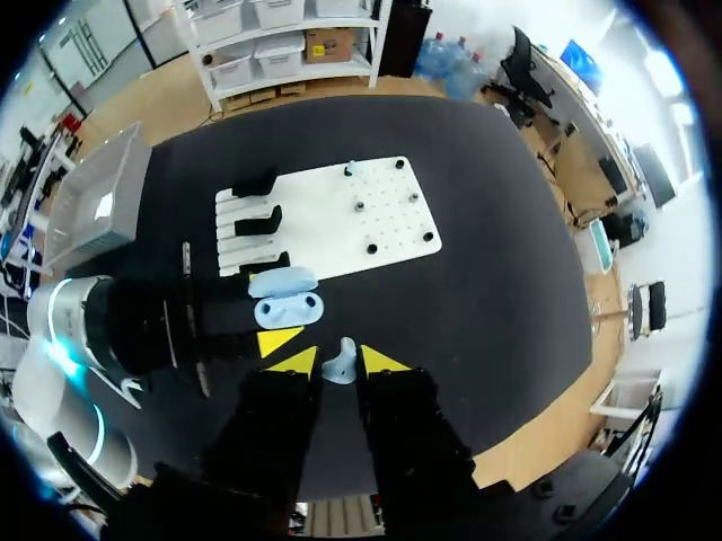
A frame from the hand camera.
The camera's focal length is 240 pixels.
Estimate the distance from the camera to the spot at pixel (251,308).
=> 27.9 centimetres
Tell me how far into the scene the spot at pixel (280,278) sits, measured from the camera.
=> 15.9 centimetres
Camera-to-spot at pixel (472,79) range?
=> 120.2 centimetres
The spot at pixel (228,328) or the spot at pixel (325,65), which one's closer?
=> the spot at pixel (228,328)
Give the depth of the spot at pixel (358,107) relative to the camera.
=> 37.3 centimetres
